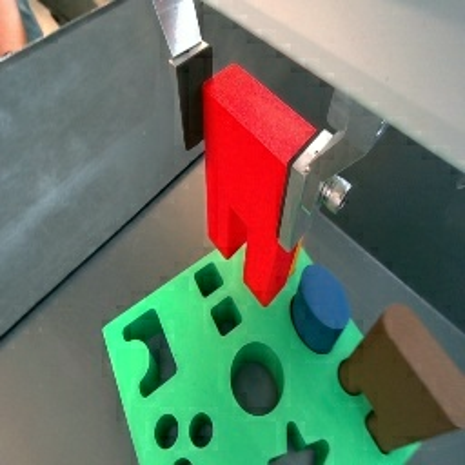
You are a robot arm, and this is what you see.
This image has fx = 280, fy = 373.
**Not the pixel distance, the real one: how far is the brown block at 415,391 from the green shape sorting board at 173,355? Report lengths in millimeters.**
206 mm.

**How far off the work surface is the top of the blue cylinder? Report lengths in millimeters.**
99 mm.

